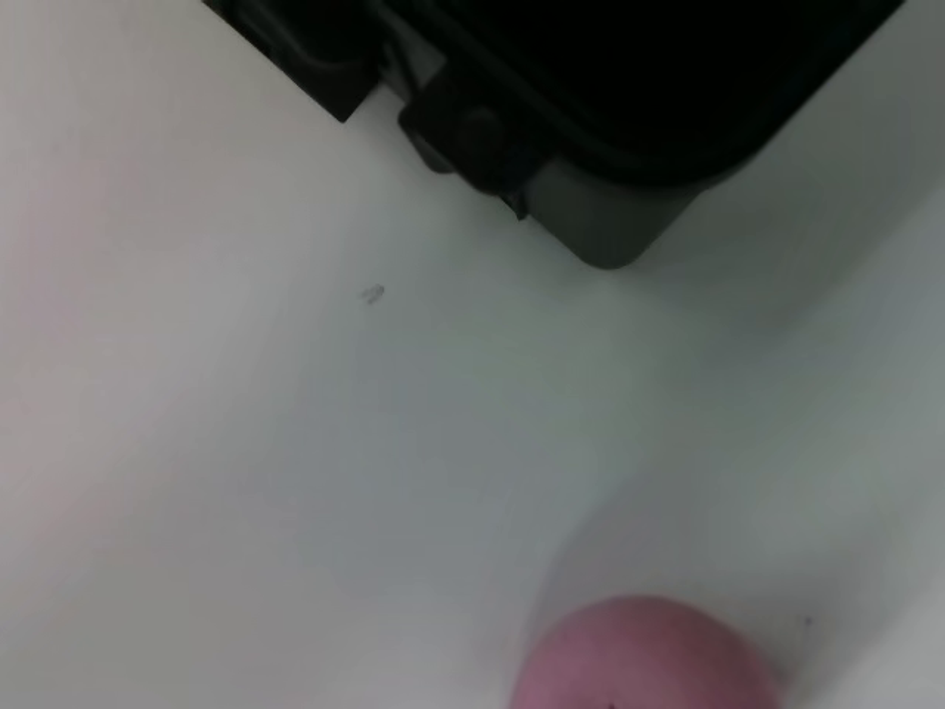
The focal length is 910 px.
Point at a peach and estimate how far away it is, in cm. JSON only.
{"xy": [643, 656], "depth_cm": 20.1}
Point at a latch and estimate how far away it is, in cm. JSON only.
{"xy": [474, 141], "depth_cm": 12.5}
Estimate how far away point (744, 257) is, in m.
0.22
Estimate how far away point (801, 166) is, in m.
0.21
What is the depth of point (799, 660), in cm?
21.2
